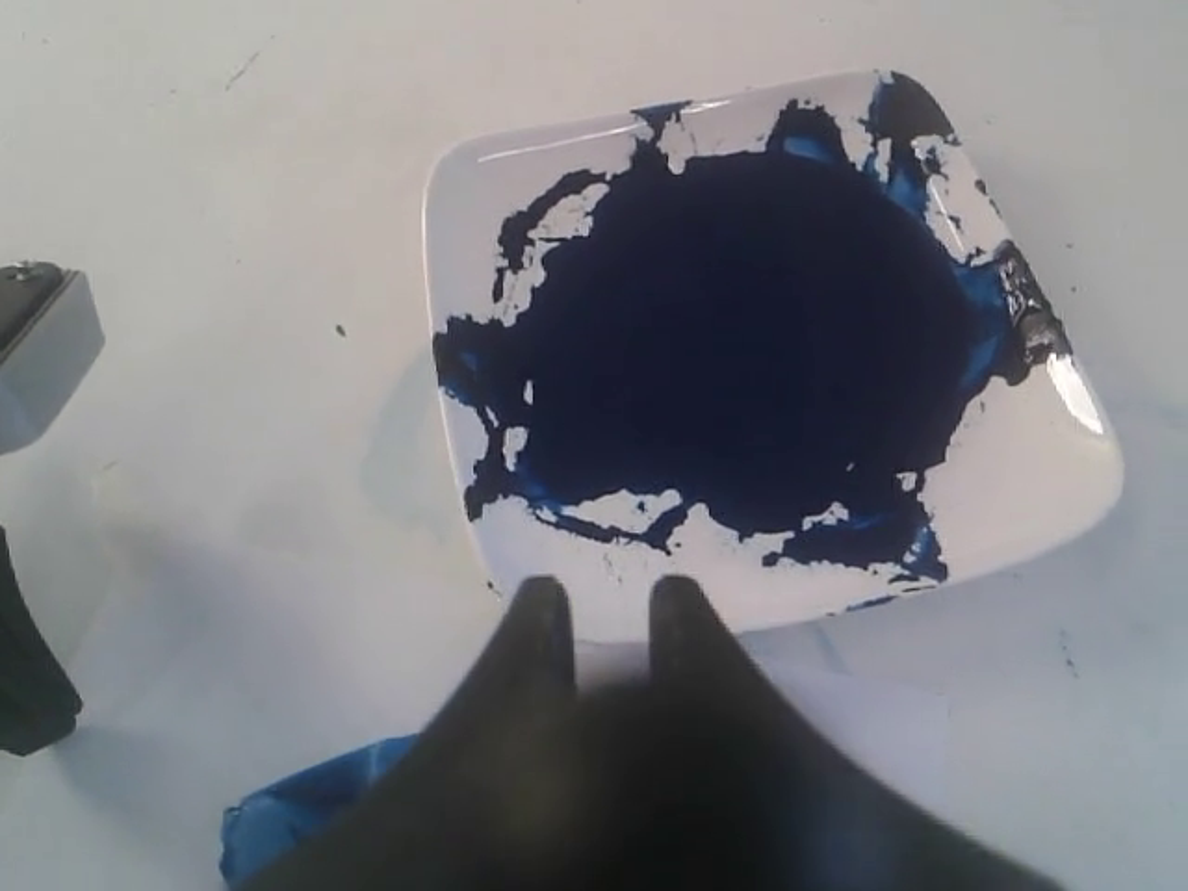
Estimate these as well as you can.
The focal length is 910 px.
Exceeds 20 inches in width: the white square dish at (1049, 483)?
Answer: No.
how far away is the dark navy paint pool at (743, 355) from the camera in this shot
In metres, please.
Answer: 0.373 metres.
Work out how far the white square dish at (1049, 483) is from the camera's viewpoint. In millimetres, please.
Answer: 327 millimetres.
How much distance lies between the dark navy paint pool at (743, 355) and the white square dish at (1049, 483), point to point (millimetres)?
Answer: 121 millimetres.
